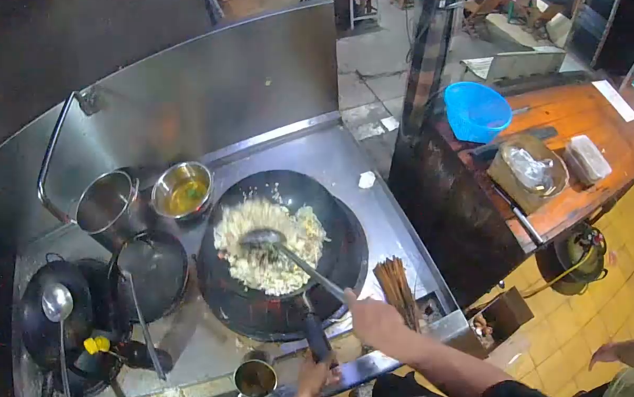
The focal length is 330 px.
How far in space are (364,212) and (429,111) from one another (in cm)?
37.9

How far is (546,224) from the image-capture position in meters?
0.75

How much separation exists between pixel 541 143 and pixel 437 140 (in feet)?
1.21

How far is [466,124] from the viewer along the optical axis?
935 millimetres

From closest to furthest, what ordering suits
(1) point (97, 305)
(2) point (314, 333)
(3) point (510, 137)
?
(2) point (314, 333) → (1) point (97, 305) → (3) point (510, 137)

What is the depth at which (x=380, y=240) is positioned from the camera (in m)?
0.91

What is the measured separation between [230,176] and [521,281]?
1477 mm

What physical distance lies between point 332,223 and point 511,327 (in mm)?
1078

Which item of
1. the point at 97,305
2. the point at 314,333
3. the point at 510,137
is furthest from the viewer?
the point at 510,137

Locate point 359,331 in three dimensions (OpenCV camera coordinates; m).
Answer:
(0.072, 0.220, 0.506)

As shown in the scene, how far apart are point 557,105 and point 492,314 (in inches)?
38.23

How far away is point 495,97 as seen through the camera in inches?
35.99

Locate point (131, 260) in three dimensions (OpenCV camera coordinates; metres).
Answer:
(-0.572, 0.183, 0.871)

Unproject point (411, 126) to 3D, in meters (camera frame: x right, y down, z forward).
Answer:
(0.319, -0.246, 1.051)

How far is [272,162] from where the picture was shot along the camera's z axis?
1095mm

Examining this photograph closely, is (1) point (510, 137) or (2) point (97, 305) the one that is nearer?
(2) point (97, 305)

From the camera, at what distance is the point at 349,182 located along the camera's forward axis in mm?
1033

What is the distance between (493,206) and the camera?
2.739 ft

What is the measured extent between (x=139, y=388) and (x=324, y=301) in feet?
1.92

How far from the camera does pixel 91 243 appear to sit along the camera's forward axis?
844mm

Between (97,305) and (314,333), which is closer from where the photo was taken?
(314,333)

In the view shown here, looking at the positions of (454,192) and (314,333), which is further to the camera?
(454,192)

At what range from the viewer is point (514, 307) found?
1203mm
